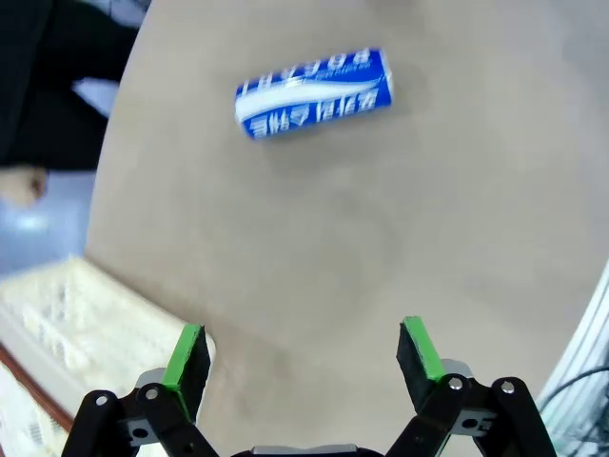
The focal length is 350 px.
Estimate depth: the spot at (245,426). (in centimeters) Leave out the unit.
39.0
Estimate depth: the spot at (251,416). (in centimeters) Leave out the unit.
38.5
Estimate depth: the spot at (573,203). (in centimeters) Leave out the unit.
26.3
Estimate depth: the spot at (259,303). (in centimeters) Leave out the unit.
35.7
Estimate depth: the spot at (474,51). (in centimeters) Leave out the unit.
26.8
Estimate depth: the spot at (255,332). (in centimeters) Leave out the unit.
36.4
